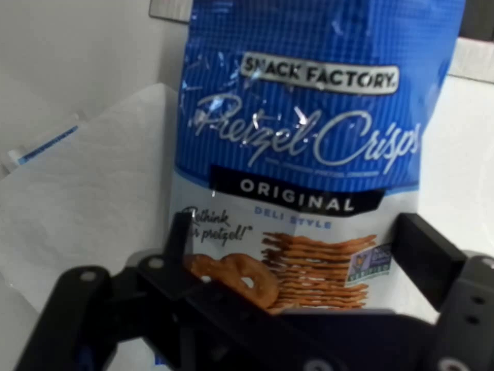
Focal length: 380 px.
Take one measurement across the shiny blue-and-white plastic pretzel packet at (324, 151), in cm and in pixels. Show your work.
True size ≈ 9.5 cm
Edges: (176, 137), (420, 160)
Size in the image = √((420 - 176)² + (160 - 137)²) = 245 px
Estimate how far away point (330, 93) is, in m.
0.125
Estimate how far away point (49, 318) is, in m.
0.091
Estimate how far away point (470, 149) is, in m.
0.185
